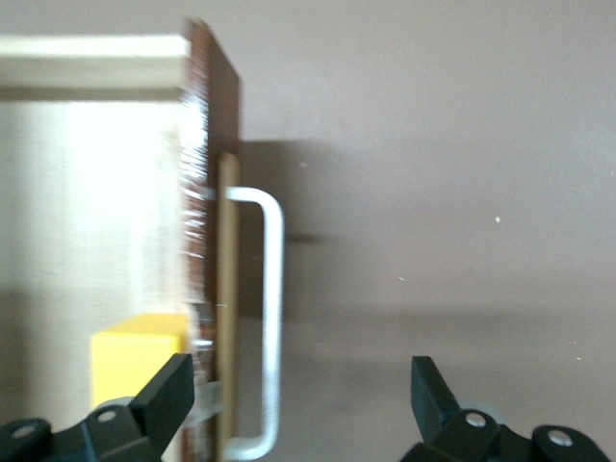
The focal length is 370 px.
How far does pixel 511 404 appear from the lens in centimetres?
34.7

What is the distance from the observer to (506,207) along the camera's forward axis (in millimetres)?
340

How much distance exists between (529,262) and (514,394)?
12.5 centimetres

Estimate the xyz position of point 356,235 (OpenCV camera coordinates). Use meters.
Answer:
(0.044, 0.000, 0.359)

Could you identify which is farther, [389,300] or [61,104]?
[389,300]

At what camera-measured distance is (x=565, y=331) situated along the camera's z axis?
1.110 feet

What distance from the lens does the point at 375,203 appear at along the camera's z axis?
355mm

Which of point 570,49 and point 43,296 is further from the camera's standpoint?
point 570,49

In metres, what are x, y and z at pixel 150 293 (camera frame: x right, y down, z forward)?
(-0.117, 0.042, 0.272)

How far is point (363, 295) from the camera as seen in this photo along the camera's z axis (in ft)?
1.18

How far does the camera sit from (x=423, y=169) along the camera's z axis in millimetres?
348

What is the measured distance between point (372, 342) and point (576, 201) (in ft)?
0.74

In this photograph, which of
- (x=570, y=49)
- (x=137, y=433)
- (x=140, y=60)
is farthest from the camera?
(x=570, y=49)

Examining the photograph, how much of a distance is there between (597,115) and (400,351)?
0.906 ft

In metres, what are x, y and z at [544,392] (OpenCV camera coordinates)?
(0.216, 0.146, 0.343)

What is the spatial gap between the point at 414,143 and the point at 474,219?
0.09m

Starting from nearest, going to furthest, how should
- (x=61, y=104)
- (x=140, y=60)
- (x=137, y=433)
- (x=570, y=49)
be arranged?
(x=137, y=433) → (x=140, y=60) → (x=61, y=104) → (x=570, y=49)

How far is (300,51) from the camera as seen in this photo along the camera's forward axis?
0.36 meters

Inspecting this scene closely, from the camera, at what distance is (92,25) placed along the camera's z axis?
385mm

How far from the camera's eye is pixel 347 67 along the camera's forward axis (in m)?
0.35

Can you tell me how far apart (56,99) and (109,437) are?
0.839 ft

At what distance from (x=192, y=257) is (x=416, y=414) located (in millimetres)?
124

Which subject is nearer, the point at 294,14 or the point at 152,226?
the point at 152,226
